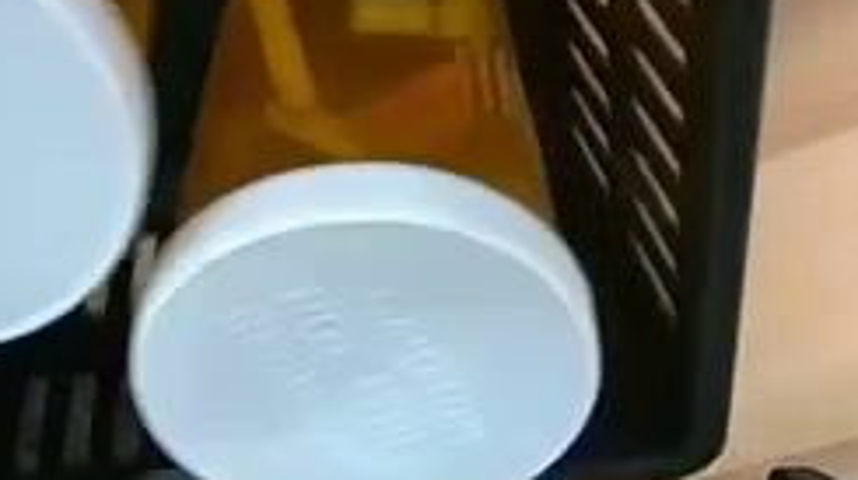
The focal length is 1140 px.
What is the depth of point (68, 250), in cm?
10.2
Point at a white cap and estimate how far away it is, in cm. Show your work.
Location: (365, 313)
Opposite edges: (134, 345), (597, 345)
Size in the image = 597 - 134 = 463 px
True size ~ 4.3 cm
Depth = focal length * true size / size in the image = 1140 * 4.3 / 463 = 10.6 cm
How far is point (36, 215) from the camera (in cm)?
10.0
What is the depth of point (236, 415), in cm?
11.1
